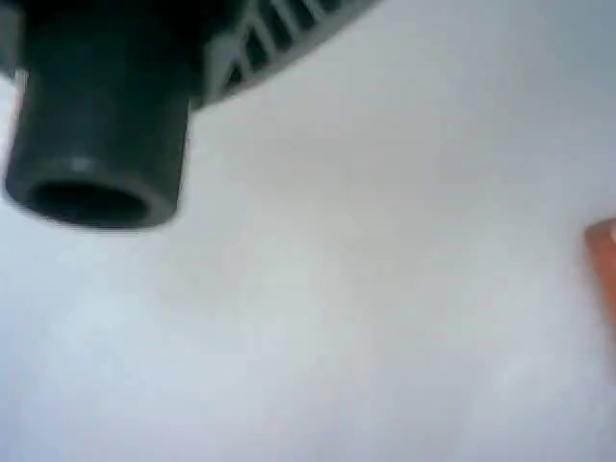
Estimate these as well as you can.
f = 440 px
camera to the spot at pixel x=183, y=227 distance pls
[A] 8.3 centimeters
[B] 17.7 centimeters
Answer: [B] 17.7 centimeters
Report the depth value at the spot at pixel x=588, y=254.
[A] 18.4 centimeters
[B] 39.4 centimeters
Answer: [A] 18.4 centimeters
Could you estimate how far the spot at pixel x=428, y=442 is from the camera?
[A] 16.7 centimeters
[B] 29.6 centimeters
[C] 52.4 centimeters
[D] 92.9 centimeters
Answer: [A] 16.7 centimeters
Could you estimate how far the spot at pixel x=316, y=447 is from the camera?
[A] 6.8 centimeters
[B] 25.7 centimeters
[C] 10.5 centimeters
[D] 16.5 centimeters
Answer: [D] 16.5 centimeters
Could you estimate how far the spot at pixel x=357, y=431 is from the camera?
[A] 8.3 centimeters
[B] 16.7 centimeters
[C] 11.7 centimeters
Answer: [B] 16.7 centimeters
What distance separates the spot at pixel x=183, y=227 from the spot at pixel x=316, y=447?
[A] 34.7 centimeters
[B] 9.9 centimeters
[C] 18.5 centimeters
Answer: [B] 9.9 centimeters
